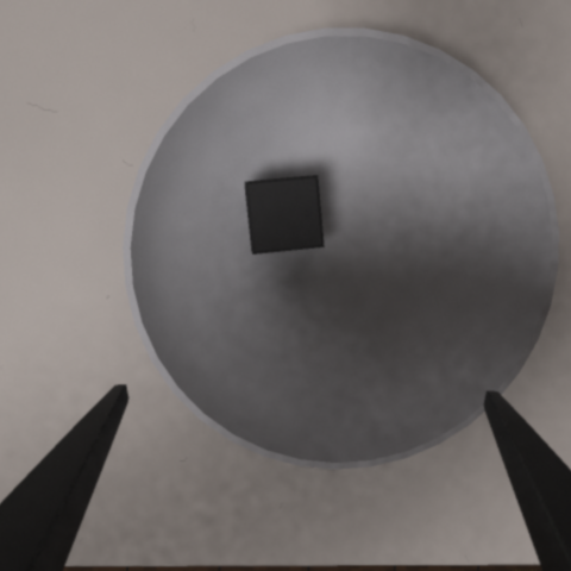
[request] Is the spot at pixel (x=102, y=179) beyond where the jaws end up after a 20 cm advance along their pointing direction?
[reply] no
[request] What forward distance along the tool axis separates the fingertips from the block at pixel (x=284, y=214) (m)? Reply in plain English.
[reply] Moving straight along its axis, the tool tip reaches the level of the block at pixel (x=284, y=214) after 0.105 m.
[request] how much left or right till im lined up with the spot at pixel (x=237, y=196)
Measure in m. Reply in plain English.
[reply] The lateral shift required before the jaws line up with the spot at pixel (x=237, y=196) is 0.032 m to the left.
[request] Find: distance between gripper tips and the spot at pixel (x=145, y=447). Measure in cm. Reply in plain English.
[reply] The distance separating the spot at pixel (x=145, y=447) from the fingertips is 16.2 cm.
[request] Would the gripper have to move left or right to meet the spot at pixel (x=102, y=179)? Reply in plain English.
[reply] Relative to my fingers, the spot at pixel (x=102, y=179) is on my left.
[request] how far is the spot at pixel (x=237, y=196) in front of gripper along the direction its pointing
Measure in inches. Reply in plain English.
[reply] Along the gripper's pointing direction, the spot at pixel (x=237, y=196) lies ahead of the fingertips by 5.3 in.
